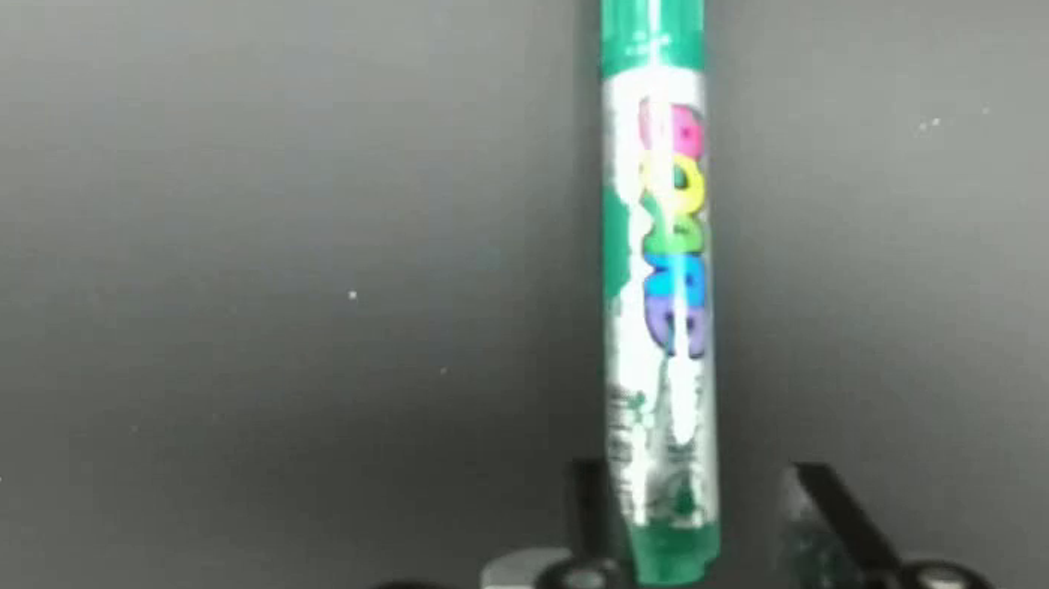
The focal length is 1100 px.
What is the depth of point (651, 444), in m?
0.176
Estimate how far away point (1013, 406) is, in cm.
19.9
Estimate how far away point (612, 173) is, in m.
0.179
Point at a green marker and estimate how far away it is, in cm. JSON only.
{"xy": [663, 463], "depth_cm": 17.5}
